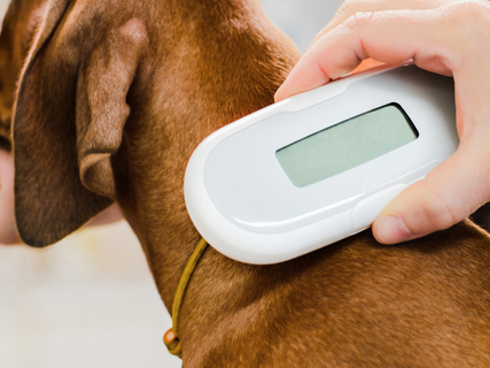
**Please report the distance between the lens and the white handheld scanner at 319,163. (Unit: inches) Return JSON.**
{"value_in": 16.6}

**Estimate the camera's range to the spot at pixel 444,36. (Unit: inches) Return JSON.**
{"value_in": 16.3}

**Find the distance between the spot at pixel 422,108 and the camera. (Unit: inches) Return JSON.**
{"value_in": 16.9}

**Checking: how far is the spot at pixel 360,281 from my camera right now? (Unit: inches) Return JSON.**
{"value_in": 16.5}

